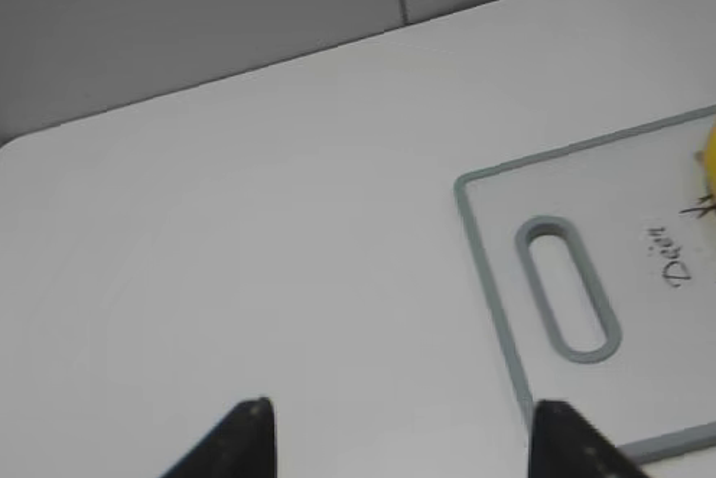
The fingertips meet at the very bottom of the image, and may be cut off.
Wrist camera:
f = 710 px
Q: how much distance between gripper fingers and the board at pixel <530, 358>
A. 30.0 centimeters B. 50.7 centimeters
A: A
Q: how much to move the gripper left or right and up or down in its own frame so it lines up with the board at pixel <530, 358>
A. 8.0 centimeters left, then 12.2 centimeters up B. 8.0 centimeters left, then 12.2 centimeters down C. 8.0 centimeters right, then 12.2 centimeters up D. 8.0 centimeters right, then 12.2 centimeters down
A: D
